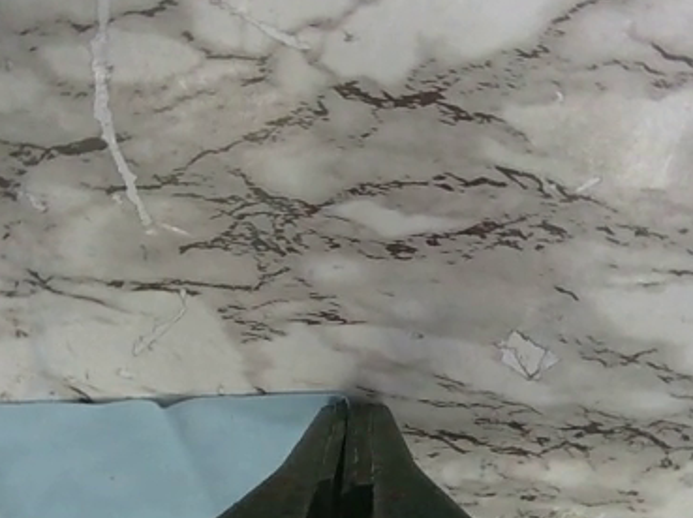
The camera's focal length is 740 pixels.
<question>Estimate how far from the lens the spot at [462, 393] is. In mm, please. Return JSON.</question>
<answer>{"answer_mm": 143}</answer>
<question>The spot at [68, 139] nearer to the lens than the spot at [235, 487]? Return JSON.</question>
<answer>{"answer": true}</answer>
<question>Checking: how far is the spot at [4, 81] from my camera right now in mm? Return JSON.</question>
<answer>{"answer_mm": 122}</answer>
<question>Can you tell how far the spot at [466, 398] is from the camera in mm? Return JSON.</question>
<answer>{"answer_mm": 143}</answer>
